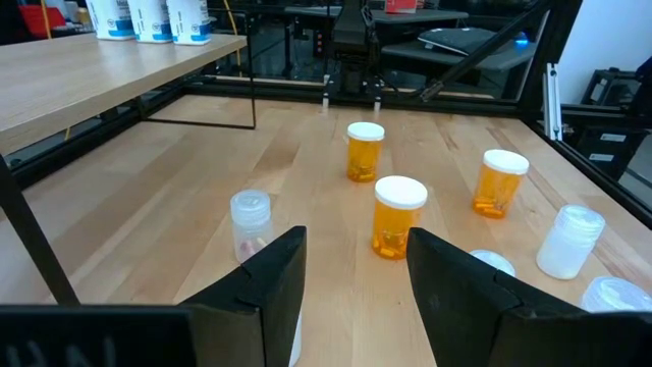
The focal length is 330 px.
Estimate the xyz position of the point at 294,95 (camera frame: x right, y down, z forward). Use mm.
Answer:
(-73, -198, 714)

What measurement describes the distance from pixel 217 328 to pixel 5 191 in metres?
0.19

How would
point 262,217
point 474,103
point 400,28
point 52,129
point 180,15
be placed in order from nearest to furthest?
point 52,129
point 262,217
point 180,15
point 474,103
point 400,28

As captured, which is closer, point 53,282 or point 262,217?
point 53,282

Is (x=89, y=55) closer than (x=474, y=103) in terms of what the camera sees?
Yes

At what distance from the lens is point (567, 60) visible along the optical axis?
10.123ft

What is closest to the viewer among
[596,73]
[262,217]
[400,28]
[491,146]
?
[262,217]

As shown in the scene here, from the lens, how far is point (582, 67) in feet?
10.08

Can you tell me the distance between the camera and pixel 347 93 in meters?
0.70

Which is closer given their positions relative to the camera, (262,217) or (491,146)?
(262,217)

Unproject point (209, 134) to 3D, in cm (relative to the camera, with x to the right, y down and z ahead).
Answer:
(-19.7, -8.7, 54.2)

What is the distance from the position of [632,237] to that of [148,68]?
0.52 m

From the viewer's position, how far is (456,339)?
7.3cm

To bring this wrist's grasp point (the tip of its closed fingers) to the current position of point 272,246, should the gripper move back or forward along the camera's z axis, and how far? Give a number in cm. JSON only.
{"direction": "back", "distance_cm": 2.1}

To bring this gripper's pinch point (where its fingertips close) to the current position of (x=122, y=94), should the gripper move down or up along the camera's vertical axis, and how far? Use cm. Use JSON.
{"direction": "up", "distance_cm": 8.7}

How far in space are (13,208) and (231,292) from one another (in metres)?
0.17

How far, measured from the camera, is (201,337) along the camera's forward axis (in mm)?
38

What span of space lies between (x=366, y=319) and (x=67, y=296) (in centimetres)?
20.2

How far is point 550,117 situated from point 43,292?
2.487ft

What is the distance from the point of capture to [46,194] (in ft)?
1.21

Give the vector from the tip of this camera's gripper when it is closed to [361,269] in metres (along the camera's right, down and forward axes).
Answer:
(0.019, 0.055, 0.187)

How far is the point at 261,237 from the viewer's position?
279mm

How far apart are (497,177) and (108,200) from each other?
42.7 centimetres

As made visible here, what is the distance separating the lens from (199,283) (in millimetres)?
273

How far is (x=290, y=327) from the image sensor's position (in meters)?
0.08

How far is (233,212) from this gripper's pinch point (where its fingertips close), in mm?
182

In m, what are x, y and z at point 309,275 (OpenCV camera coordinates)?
(-0.017, 0.077, 0.286)
